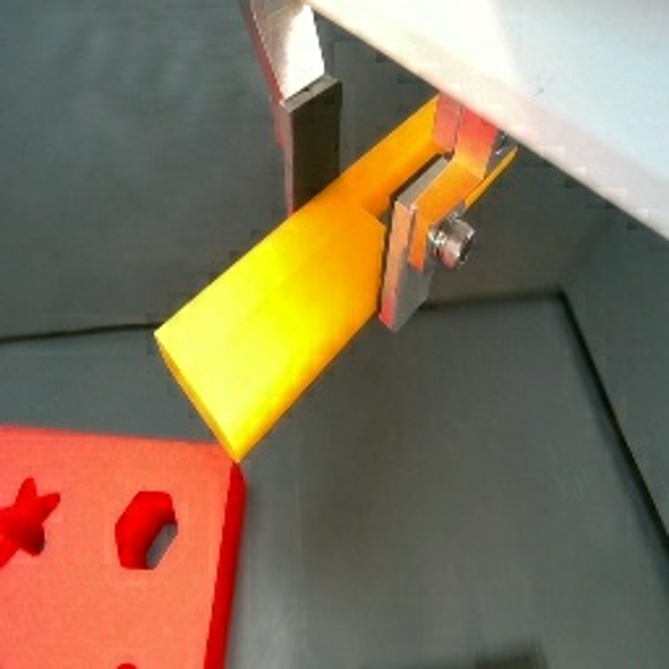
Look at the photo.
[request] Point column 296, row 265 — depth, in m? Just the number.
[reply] 0.143
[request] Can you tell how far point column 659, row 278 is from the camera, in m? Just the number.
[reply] 0.319
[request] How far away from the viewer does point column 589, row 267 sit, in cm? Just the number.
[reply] 35.9
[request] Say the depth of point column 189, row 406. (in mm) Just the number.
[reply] 319
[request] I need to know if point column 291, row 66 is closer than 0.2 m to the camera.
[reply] yep
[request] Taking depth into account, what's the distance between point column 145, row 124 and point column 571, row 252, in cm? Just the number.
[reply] 36.9
